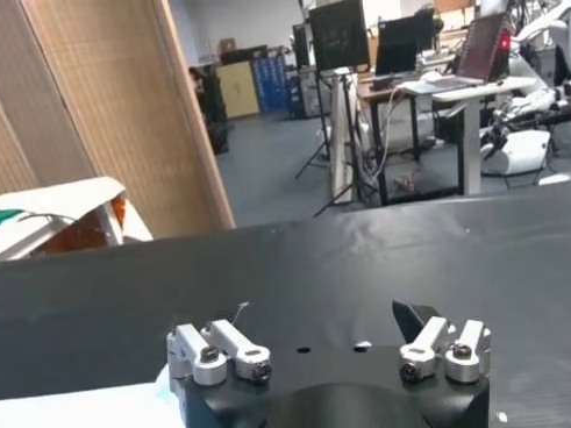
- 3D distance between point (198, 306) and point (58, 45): 1.73 m
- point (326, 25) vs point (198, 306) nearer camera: point (198, 306)
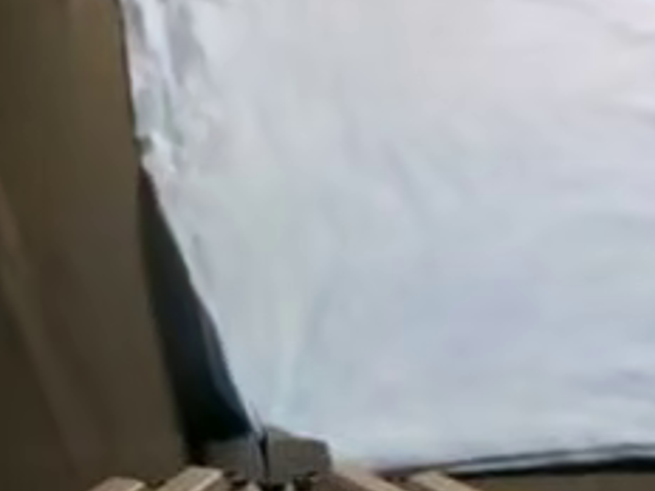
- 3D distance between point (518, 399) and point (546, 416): 0.01 m
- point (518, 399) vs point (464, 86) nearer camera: point (518, 399)
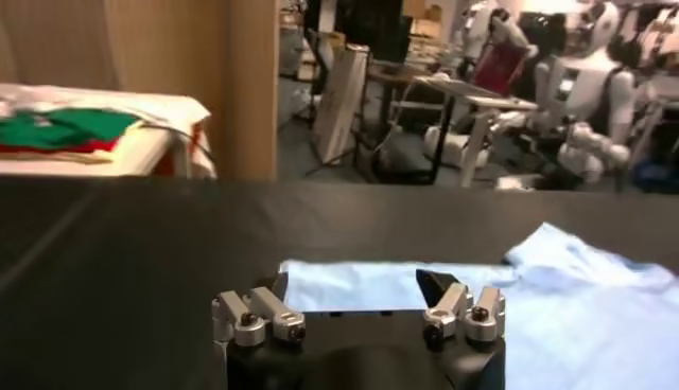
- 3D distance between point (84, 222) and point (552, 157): 2.24 m
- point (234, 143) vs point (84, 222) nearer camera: point (84, 222)
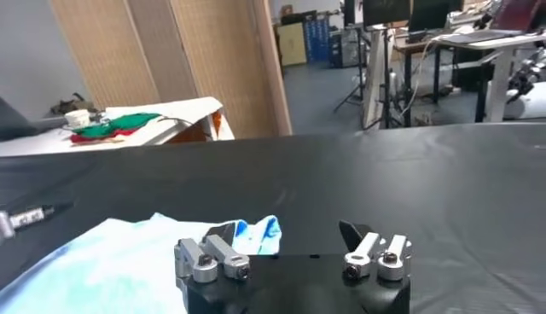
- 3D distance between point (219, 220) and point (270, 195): 0.09 m
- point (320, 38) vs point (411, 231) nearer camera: point (411, 231)
